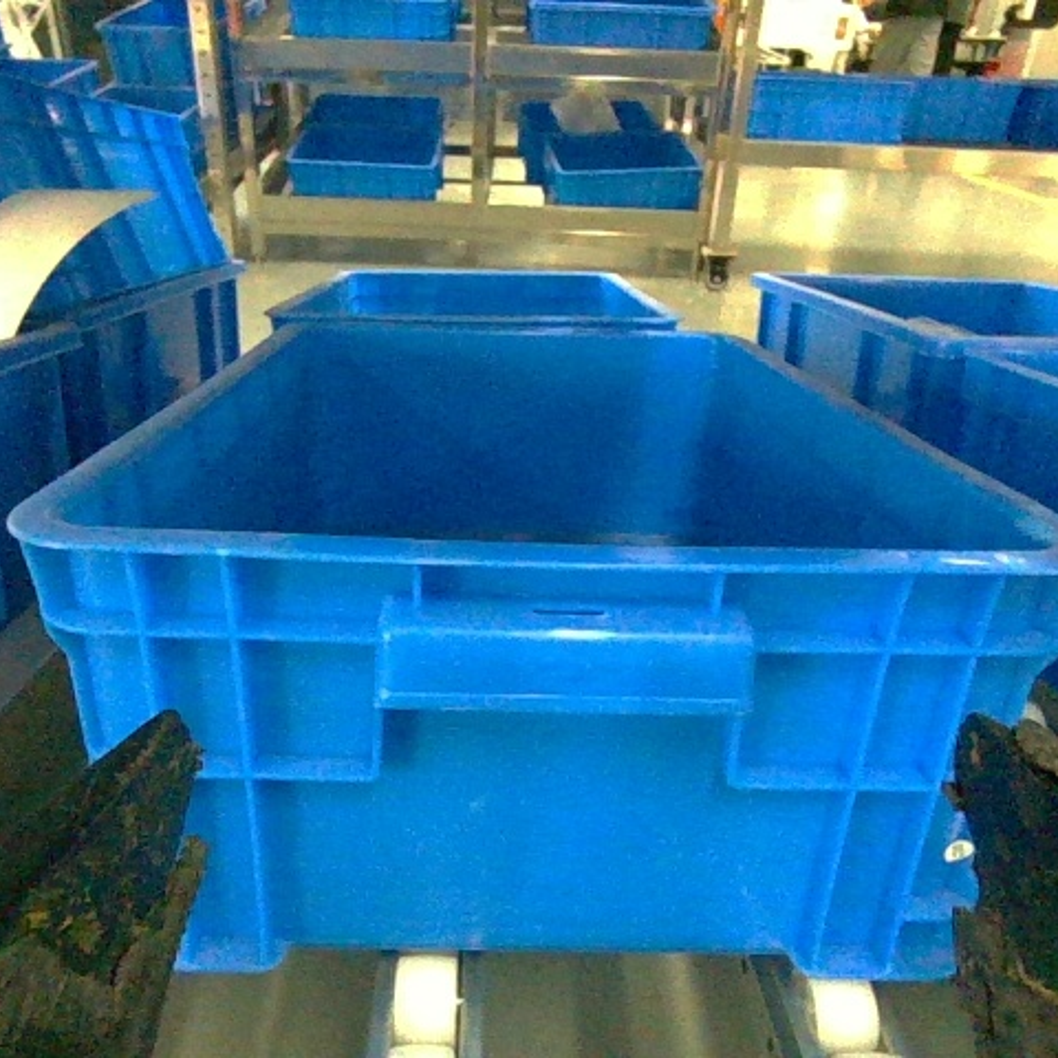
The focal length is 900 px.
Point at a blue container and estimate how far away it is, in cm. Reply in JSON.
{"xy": [649, 638], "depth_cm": 23.8}
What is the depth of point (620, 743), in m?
0.269
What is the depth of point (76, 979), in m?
0.076
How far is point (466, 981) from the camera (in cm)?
31.4
